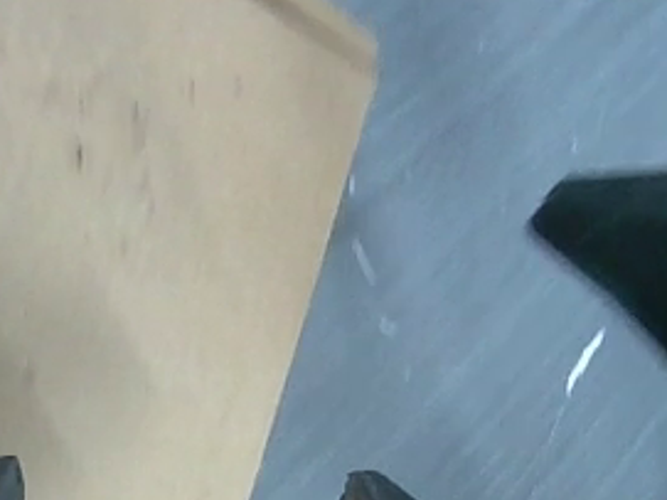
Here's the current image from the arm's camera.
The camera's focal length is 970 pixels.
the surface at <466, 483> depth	37.3 centimetres
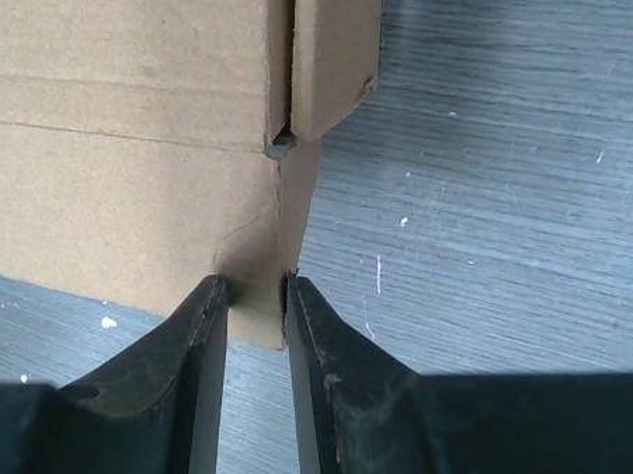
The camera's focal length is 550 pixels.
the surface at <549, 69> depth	16.3 centimetres
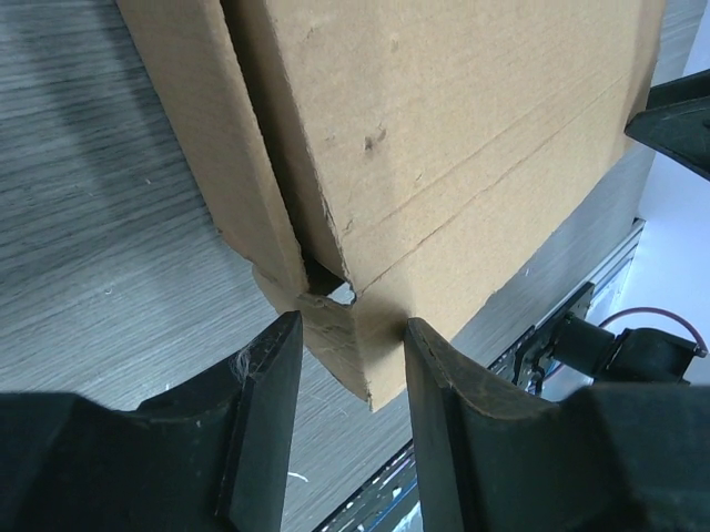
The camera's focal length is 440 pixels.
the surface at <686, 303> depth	73.5 centimetres
